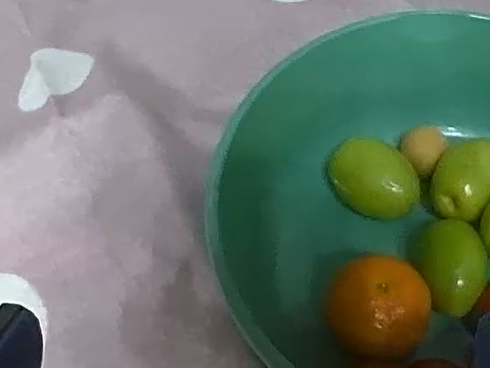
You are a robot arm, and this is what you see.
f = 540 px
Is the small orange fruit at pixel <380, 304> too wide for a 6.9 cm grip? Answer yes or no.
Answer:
No.
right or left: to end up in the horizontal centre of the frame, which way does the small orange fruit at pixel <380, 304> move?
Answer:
Left.
